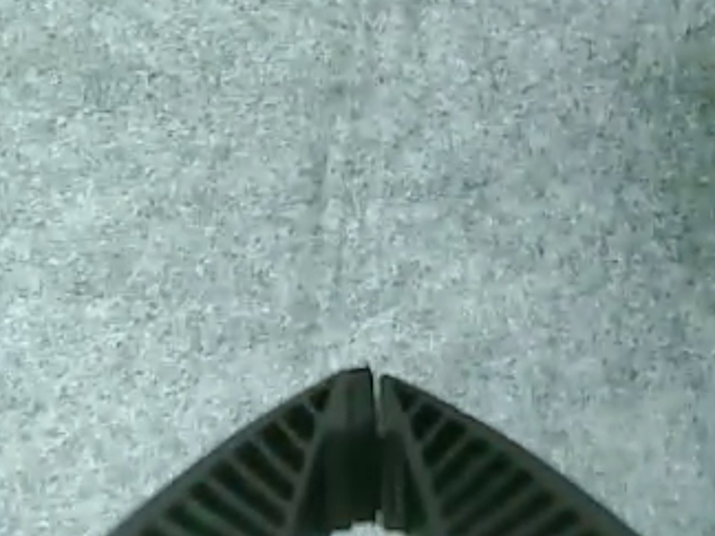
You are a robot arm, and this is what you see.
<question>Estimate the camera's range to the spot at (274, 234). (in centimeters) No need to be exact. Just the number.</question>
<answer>28</answer>
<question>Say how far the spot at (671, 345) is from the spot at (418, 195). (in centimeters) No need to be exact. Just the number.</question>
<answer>8</answer>
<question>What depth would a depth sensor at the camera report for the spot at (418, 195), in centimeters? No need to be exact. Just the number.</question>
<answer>27</answer>
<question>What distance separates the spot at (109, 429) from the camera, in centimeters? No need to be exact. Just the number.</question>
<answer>28</answer>
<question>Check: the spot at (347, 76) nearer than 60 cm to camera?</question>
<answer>Yes</answer>
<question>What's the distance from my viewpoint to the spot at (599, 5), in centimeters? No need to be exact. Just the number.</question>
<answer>26</answer>
